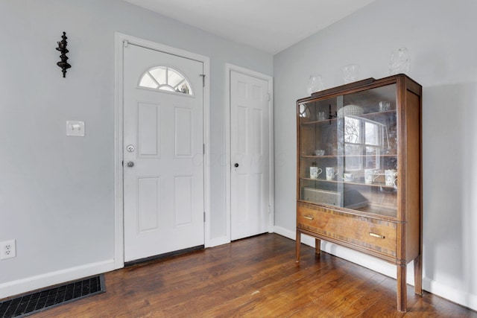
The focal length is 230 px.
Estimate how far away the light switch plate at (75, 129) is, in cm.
191.3
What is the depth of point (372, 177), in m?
1.873
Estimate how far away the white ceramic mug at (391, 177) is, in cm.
171.9
